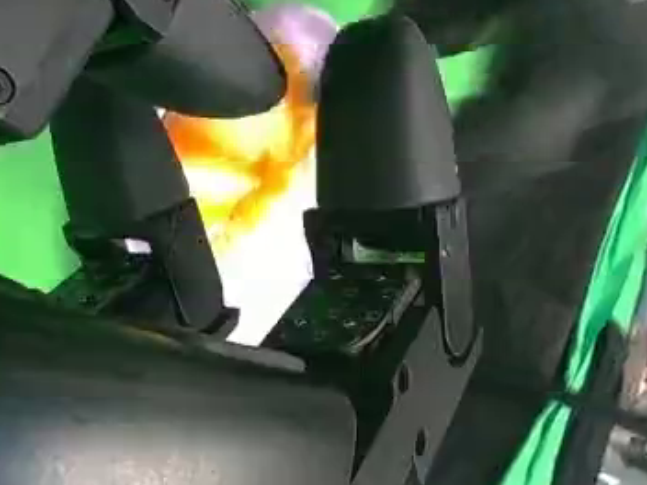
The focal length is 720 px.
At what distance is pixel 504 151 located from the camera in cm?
21.8

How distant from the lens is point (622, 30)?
0.646ft

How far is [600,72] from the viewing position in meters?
0.205

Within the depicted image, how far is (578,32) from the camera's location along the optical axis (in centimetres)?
20.0
